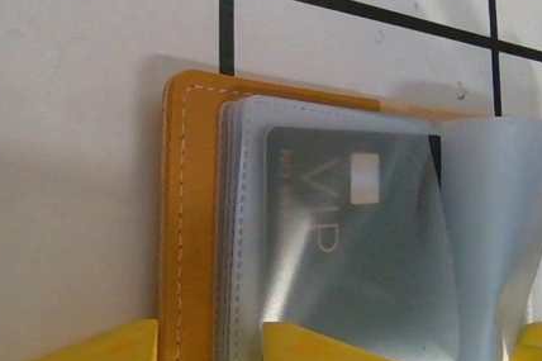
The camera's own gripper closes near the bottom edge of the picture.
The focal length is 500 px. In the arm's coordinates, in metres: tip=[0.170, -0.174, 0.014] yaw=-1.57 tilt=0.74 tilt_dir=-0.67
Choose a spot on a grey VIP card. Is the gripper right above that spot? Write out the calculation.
Grey VIP card: pixel (342, 238)
Where the gripper would land: (190, 339)
Gap right in the image ~ 0.037 m
Gap up in the image ~ 0.019 m
Image right, in the arm's axes = (cos(yaw), sin(yaw)) = (cos(-1.57), sin(-1.57)) = (0.001, -1.000)
Image up, in the arm's axes = (-sin(yaw), cos(yaw)) = (1.000, 0.001)
Move = gap right * image right + gap up * image up = 0.037 * (0.001, -1.000) + 0.019 * (1.000, 0.001) = (0.019, -0.037) m
Target = tip + move = (0.170, -0.174) + (0.019, -0.037) = (0.189, -0.211) m
Length of the move = sqrt(0.019**2 + (-0.037)**2) = 0.042 m
Lined up (within 0.02 m)? 0.042 >= 0.02, so no
